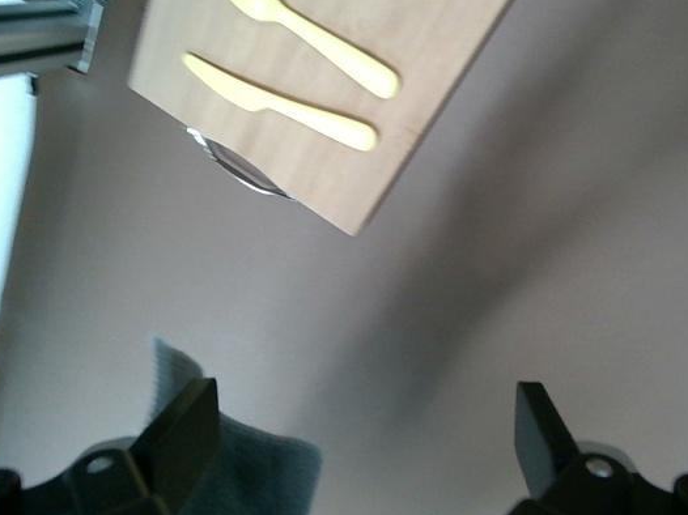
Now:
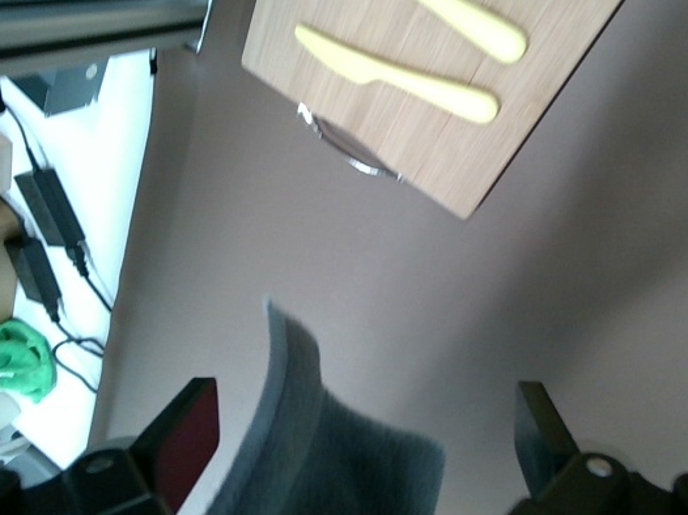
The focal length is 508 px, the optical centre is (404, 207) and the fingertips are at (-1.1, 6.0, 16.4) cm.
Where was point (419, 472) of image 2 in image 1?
[295, 472]
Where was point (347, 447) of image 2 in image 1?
[231, 456]
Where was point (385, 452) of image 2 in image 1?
[265, 457]
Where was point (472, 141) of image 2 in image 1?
[356, 167]
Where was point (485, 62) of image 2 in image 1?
[364, 96]
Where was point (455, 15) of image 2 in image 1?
[336, 53]
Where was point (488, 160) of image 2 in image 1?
[370, 183]
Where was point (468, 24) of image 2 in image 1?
[348, 62]
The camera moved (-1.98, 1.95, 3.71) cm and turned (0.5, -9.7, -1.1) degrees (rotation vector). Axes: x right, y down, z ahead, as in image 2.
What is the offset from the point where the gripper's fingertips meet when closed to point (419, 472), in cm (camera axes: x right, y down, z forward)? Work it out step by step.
Match in image 1: (295, 472)
Lens distortion: small
Without the rotation = (295, 472) rotated by (-0.5, 9.7, 1.1) degrees = (377, 470)
Shift in x = 377 - 419 = -42 px
Pixels from centre = 377 - 404 = -27 px
Depth = (focal length * move right - pixels from centre * move ahead) / shift = (508 * (-1.98) - (-27) * 3.71) / (-42) = (-1005.84 - (-100.17)) / (-42) = -905.67 / (-42) = 21.6 cm
Right of the camera = (x - centre x) * depth / focal length = (419 - 404) * 21.6 / 508 = 0.6 cm
Down from the camera = (y - centre y) * depth / focal length = (472 - 207) * 21.6 / 508 = 11.3 cm
Offset = (right, down, depth) - fingertips = (0.6, 11.3, 21.6) - (-1.1, 6.0, 16.4) = (1.7, 5.3, 5.2) cm
Between the fingers? no
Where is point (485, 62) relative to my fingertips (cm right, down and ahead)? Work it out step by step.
Match in image 1: (364, 96)
Lens distortion: small
Without the rotation = (364, 96) rotated by (-0.5, 9.7, 1.1) degrees = (452, 101)
Shift in y = 101 - 62 = 39 px
Pixels from centre = 101 - 207 = -106 px
Depth = (focal length * move down - pixels from centre * move ahead) / shift = (508 * 1.95 - (-106) * 3.71) / 39 = (990.6 - (-393.26)) / 39 = 1383.86 / 39 = 35.5 cm
Right of the camera = (x - centre x) * depth / focal length = (485 - 404) * 35.5 / 508 = 5.7 cm
Down from the camera = (y - centre y) * depth / focal length = (62 - 207) * 35.5 / 508 = -10.1 cm
Offset = (right, down, depth) - fingertips = (5.7, -10.1, 35.5) - (-1.1, 6.0, 16.4) = (6.8, -16.1, 19.1) cm
Between the fingers? no
